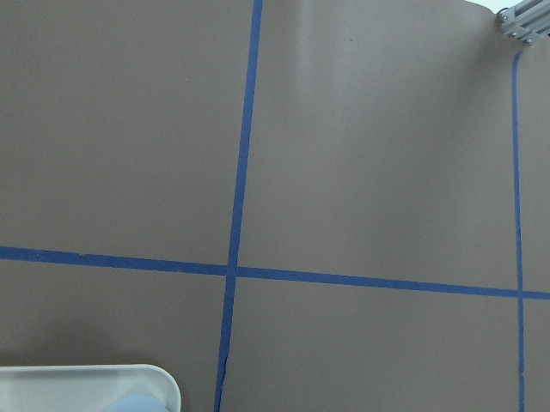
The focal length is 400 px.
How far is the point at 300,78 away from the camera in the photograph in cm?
44.2

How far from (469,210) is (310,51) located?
28.4 cm

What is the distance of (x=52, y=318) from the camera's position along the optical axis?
0.326 metres

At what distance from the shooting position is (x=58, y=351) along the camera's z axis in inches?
12.77

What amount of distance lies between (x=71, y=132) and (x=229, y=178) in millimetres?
146

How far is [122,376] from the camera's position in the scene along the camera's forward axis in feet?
1.105

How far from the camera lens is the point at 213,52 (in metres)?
0.407

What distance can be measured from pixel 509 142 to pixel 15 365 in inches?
24.56

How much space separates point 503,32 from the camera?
575mm

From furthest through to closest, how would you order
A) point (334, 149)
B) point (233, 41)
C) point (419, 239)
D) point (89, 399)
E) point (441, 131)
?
point (441, 131)
point (419, 239)
point (334, 149)
point (233, 41)
point (89, 399)

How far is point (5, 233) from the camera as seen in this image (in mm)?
321

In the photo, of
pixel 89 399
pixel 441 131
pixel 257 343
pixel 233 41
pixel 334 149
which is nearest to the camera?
pixel 89 399

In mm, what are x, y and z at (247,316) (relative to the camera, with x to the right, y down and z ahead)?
(-27, 105, 388)

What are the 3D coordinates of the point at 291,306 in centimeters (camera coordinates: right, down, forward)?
(1.6, 10.0, 40.6)

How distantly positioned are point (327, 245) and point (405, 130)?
0.180m

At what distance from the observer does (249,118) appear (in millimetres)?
414

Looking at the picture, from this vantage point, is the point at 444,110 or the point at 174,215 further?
the point at 444,110

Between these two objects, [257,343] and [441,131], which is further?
[441,131]

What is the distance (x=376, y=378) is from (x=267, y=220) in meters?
0.210

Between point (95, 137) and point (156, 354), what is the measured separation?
0.199 m

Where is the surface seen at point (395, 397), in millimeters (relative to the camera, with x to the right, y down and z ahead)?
(132, 208, 439)

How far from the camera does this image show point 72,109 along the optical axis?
1.151ft

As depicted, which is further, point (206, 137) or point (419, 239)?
point (419, 239)
